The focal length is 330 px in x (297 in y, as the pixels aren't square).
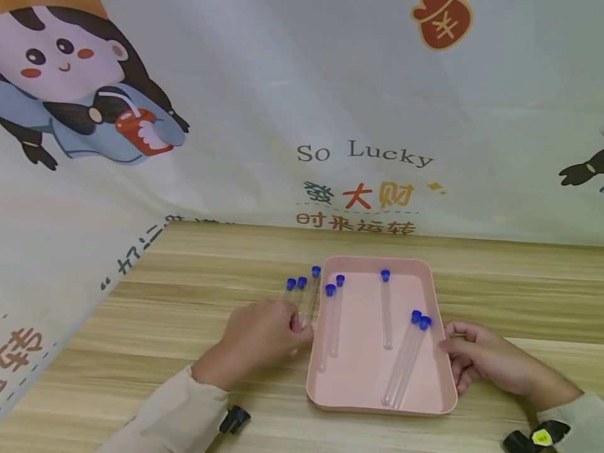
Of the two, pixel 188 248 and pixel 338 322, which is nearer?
pixel 338 322

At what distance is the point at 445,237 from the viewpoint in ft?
2.060

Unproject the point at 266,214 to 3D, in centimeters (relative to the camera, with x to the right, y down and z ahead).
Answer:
(-7.3, -2.8, 69.4)

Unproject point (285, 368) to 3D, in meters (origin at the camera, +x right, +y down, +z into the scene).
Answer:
(-0.023, 0.229, 0.478)

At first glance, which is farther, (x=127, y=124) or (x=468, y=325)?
(x=127, y=124)

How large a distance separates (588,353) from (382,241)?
1.232ft

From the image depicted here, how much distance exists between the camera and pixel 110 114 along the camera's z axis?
499mm

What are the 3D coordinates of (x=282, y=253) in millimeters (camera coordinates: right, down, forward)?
(-36, 58, 643)

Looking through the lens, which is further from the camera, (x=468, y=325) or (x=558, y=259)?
(x=558, y=259)

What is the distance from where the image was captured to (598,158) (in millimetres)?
393

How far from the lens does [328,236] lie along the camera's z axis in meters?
0.678

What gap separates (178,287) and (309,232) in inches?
10.67

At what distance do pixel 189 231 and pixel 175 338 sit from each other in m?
0.276

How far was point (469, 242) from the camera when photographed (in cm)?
61.0

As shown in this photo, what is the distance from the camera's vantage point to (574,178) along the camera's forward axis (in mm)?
429

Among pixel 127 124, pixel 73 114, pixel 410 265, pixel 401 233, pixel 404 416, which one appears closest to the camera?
pixel 404 416

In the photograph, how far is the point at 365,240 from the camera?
0.655 m

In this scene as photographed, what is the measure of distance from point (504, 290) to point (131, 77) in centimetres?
67.6

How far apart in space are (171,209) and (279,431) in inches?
20.19

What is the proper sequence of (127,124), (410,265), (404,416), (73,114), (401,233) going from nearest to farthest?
(404,416)
(73,114)
(127,124)
(410,265)
(401,233)

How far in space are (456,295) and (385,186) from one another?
9.61 inches

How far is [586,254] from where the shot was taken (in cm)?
54.4

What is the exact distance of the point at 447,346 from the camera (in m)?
0.414
